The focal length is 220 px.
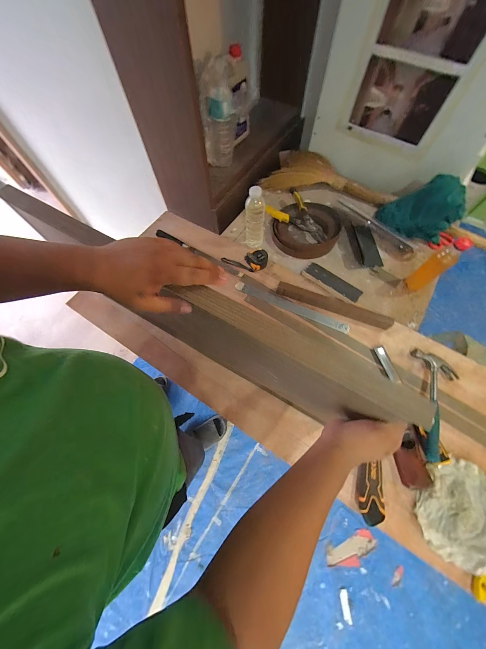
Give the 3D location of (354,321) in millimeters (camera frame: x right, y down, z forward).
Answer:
(308, -7, 621)

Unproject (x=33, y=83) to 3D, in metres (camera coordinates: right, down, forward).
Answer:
(-0.734, -0.842, 0.787)

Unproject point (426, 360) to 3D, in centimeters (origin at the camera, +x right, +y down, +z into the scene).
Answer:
(46.3, 9.0, 56.6)

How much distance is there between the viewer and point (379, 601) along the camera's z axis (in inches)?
37.17

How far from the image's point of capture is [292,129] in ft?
3.31

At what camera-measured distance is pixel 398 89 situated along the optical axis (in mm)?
659

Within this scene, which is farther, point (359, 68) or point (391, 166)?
point (391, 166)

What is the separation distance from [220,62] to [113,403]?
35.99 inches

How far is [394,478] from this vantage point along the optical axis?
472 millimetres

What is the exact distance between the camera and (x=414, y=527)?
444 millimetres

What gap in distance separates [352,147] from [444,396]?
35.23 inches

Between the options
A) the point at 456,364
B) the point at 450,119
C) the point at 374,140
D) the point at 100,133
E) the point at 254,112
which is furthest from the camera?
the point at 254,112

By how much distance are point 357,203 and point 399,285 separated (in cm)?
34.4

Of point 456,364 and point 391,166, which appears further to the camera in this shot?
point 391,166

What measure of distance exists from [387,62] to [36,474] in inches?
43.07

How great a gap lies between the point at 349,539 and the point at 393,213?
1.39m

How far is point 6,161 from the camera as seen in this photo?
175.8cm

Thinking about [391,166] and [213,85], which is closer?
[213,85]

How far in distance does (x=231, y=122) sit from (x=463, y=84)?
63.9cm

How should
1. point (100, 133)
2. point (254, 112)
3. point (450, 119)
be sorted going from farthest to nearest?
point (254, 112), point (100, 133), point (450, 119)

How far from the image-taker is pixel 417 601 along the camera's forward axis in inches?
36.78

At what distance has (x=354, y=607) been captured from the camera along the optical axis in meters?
0.94

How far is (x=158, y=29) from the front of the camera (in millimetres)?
433
